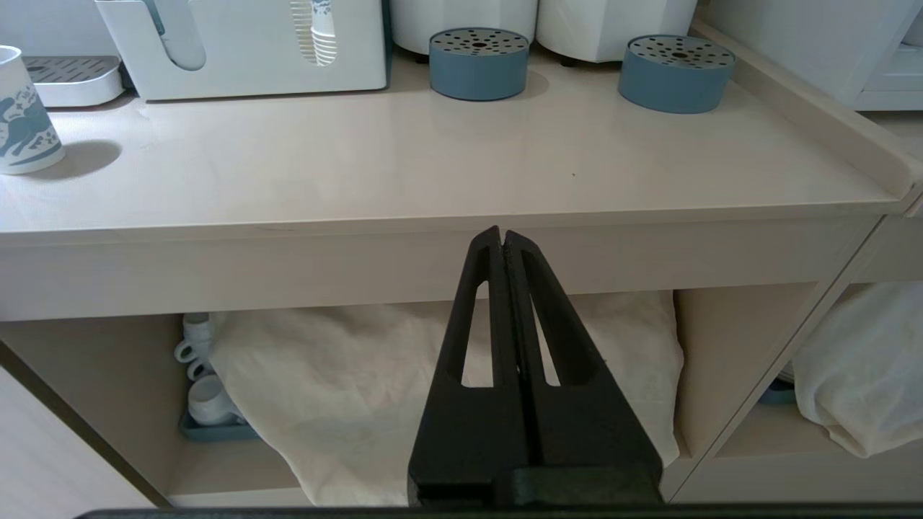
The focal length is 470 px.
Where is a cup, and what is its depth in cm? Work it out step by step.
Location: (213, 409)
Endpoints: (195, 382), (222, 424)
Apparent size = √((222 - 195)² + (424 - 382)²) = 50 px
True size ≈ 7.7 cm
Distance = focal length × true size / apparent size = 470 × 7.7 / 50 = 72.4 cm
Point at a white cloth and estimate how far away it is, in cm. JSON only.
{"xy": [325, 368], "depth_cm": 66.6}
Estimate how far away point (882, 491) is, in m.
0.821
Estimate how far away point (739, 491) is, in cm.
79.8
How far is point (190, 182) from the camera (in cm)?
40.0
